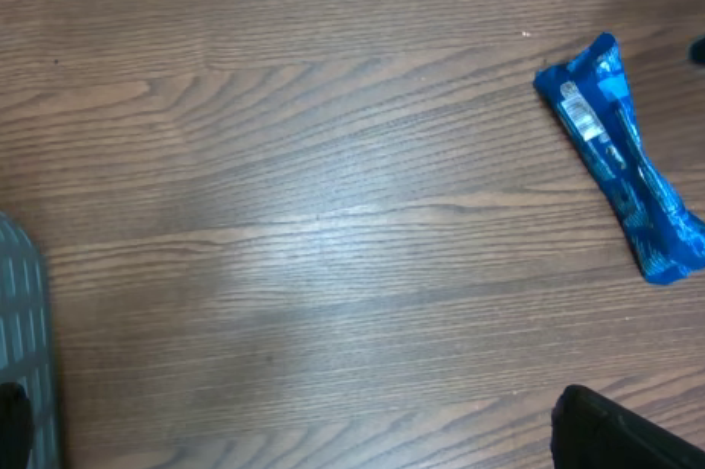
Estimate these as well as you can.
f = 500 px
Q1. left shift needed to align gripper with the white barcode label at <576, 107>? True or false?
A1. False.

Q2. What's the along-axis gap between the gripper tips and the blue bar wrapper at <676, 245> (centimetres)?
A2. The remaining forward travel before the fingers are even with the blue bar wrapper at <676, 245> is 26.4cm.

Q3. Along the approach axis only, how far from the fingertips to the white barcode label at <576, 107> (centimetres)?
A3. Moving straight along its axis, the tool tip reaches the level of the white barcode label at <576, 107> after 32.4cm.

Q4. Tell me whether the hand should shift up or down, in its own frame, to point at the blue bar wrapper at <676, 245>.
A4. To aim directly at the blue bar wrapper at <676, 245>, the end effector must shift, in its own frame, down.

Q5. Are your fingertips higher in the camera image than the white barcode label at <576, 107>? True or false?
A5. False.

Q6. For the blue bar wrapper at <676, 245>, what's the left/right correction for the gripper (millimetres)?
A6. The sideways correction needed to align the end effector with the blue bar wrapper at <676, 245> is 299mm right.

